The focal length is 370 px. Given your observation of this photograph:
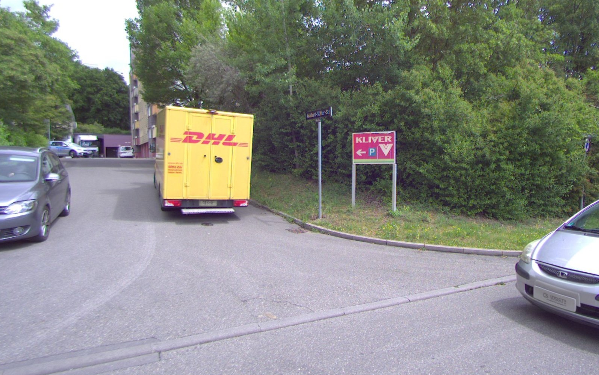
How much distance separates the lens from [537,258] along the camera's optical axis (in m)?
4.48

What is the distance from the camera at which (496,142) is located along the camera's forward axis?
9481 mm

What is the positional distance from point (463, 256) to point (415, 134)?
13.3 feet

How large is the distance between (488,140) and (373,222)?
3.80 meters

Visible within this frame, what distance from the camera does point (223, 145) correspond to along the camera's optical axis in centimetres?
899

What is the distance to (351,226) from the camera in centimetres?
864

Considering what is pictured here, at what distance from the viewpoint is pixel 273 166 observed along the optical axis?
1497 cm

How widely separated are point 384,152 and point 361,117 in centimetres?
227

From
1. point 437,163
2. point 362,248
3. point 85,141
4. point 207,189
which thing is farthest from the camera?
point 85,141

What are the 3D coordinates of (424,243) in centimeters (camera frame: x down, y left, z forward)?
(112, -261, 759)

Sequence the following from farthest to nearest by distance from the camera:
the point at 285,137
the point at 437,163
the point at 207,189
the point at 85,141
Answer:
the point at 85,141 > the point at 285,137 > the point at 437,163 > the point at 207,189

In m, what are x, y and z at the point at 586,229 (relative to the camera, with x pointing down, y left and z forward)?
(0.51, -3.61, 4.49)

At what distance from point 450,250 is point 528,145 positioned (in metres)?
4.42

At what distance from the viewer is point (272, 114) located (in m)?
14.2

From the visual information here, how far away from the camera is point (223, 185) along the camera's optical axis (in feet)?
29.9

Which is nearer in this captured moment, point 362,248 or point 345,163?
point 362,248

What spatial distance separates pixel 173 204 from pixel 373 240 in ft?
15.3

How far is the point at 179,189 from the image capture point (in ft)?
28.6

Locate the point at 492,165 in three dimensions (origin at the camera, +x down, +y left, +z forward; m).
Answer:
(-0.58, -5.23, 9.75)

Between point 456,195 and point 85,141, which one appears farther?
point 85,141

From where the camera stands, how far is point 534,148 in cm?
967

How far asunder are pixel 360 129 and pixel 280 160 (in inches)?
169

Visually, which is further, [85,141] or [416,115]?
[85,141]
